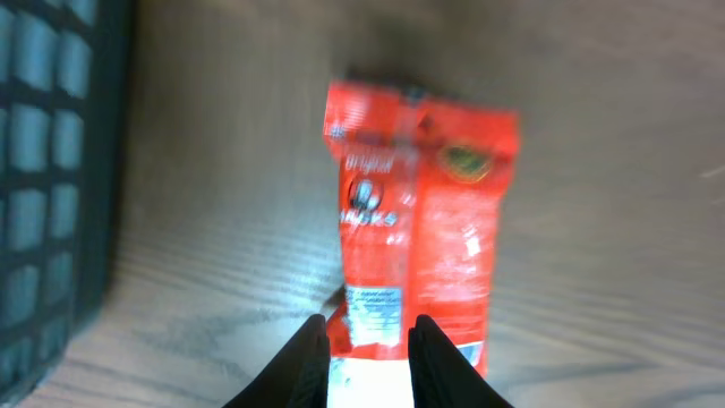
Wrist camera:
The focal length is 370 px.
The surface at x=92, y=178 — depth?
20.6 cm

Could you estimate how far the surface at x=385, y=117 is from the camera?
19.6 cm

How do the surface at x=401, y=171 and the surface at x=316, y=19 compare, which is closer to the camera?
The surface at x=401, y=171

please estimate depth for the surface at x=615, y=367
23.8 cm

